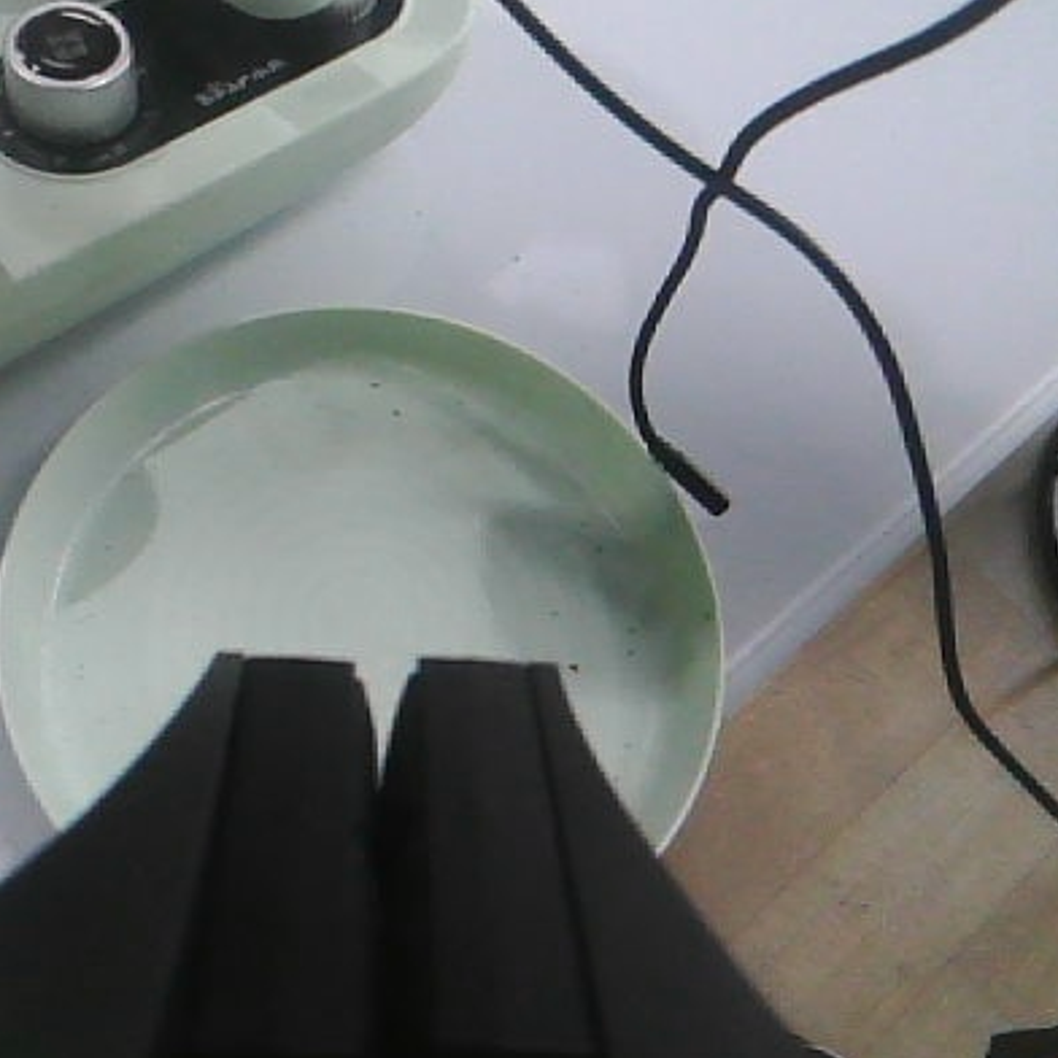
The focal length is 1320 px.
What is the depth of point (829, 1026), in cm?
112.3
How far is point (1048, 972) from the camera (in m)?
1.174
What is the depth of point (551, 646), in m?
0.357
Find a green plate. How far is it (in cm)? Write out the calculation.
Position in the image: (371, 487)
Opposite edges: (3, 561), (710, 583)
Apparent size = √((710 - 3)² + (583 - 561)²) = 707 px
True size ≈ 18.5 cm
Distance = focal length × true size / apparent size = 1320 × 18.5 / 707 = 34.5 cm
